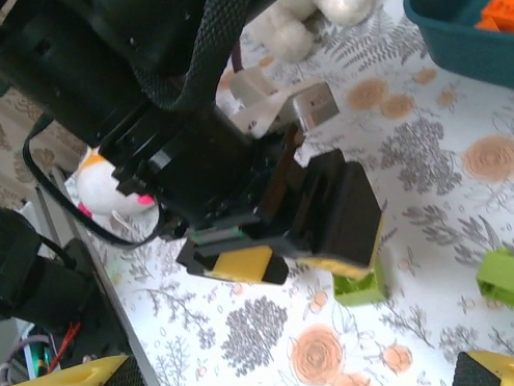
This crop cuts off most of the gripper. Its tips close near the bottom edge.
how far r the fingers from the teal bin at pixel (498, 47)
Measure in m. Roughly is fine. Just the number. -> 0.28
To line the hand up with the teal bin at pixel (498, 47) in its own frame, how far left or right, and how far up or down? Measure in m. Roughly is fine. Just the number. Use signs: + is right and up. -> [0.14, 0.06]
